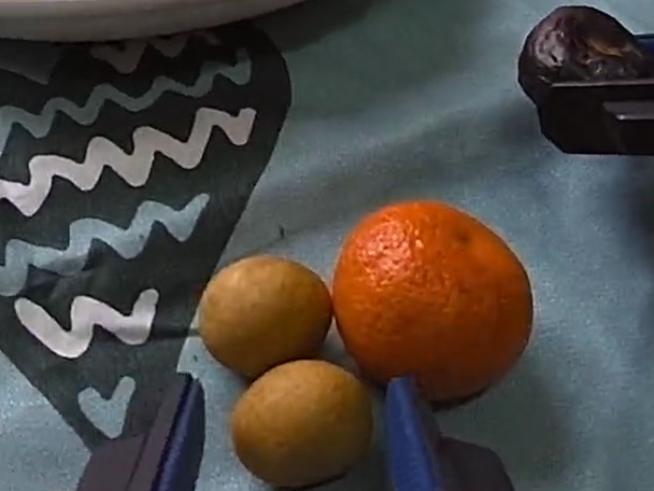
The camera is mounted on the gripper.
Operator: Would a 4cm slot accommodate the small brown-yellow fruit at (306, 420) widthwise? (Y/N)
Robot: Y
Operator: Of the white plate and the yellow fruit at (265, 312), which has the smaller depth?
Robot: the yellow fruit
